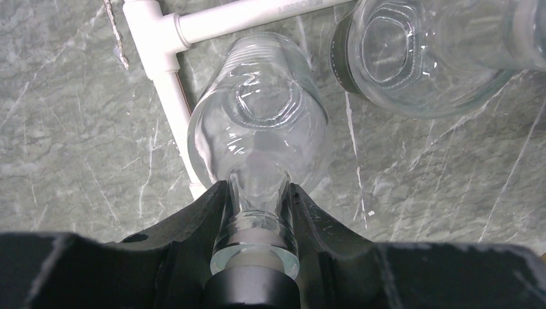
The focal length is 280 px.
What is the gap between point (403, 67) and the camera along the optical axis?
0.155 metres

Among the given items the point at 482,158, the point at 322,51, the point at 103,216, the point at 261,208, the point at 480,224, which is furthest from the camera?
the point at 103,216

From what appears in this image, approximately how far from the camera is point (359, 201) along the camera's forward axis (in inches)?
13.10

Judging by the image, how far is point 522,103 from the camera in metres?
0.289

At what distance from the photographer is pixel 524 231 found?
0.332 metres

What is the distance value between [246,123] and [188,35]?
155 mm

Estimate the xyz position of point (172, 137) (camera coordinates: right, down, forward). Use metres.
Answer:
(-0.115, -0.022, 0.321)

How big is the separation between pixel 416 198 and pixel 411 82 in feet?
0.708

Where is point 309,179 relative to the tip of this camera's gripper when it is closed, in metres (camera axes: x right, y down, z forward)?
(0.029, -0.003, 0.024)

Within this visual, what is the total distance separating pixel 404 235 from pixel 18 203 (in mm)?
498

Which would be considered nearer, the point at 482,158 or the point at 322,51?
the point at 322,51

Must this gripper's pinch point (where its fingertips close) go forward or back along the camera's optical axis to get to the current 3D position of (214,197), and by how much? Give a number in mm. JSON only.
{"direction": "back", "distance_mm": 36}

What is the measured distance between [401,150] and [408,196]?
0.189ft

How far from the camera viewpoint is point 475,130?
0.300 m

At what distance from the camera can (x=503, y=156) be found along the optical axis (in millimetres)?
306

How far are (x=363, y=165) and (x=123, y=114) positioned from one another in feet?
0.920

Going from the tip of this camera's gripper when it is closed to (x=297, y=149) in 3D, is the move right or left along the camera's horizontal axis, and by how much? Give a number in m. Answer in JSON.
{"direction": "right", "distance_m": 0.021}

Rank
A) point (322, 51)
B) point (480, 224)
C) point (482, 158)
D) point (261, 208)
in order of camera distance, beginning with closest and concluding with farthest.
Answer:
1. point (261, 208)
2. point (322, 51)
3. point (482, 158)
4. point (480, 224)

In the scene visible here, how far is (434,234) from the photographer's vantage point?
34.0 centimetres

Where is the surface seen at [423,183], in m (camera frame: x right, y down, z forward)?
(0.176, 0.032, 0.322)

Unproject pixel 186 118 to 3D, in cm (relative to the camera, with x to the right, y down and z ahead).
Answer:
(-9.0, -3.9, 29.0)

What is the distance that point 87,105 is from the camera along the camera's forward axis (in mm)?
316

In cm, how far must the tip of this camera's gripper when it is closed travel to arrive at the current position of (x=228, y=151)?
2.6

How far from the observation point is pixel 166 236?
7.8 cm

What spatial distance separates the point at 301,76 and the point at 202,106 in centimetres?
7.0

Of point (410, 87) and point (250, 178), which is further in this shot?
point (410, 87)

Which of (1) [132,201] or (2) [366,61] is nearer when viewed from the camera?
(2) [366,61]
